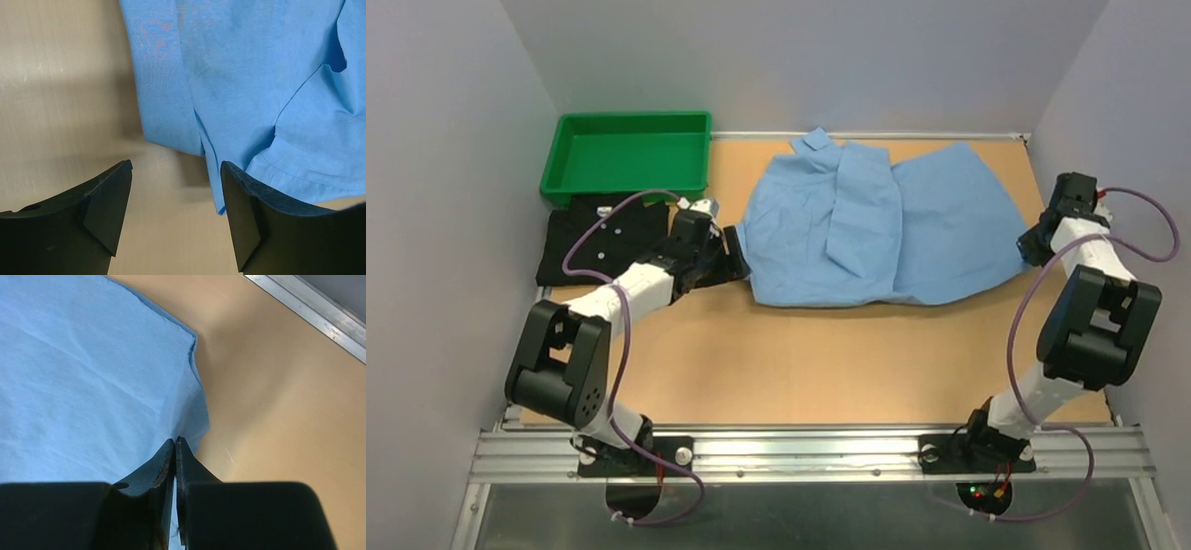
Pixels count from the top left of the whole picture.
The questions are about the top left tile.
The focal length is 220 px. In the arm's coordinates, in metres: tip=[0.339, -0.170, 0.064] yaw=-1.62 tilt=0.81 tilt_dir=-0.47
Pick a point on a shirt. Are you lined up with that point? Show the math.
Shirt: at (240, 86)
Spot straight below the gripper: (155, 150)
Offset right in the image ≈ 0.073 m
Offset up in the image ≈ 0.056 m
Image right, in the arm's axes = (cos(yaw), sin(yaw)) = (cos(-1.62), sin(-1.62)) = (-0.049, -0.999)
Image up, in the arm's axes = (-sin(yaw), cos(yaw)) = (0.999, -0.049)
Move = offset right · image right + offset up · image up = 0.073 · (-0.049, -0.999) + 0.056 · (0.999, -0.049) = (0.052, -0.076) m
Target = tip + move = (0.339, -0.170) + (0.052, -0.076) = (0.391, -0.246) m
Length of the move = √(0.052² + (-0.076)²) = 0.092 m
Lined up (within 0.02 m)? 0.092 ≥ 0.02, so no
